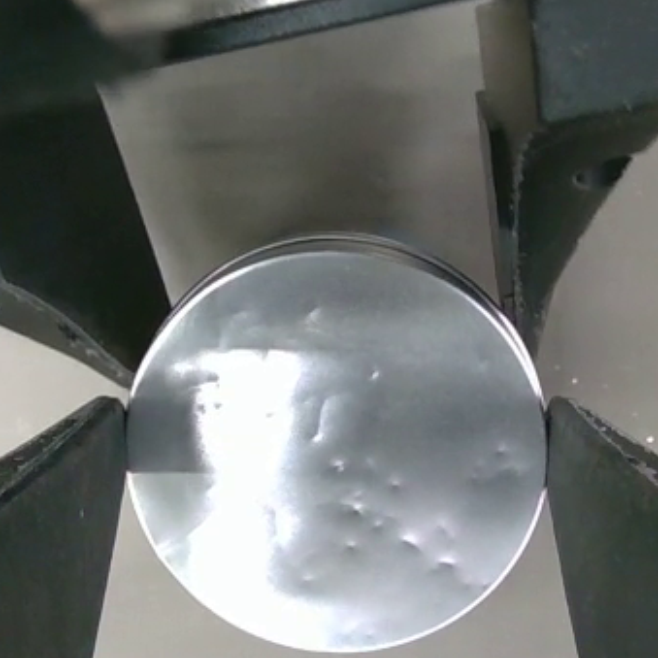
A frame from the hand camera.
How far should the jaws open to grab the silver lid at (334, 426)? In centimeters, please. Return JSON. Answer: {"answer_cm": 7.8}
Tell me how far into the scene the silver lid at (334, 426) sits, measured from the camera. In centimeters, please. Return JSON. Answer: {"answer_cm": 14.1}
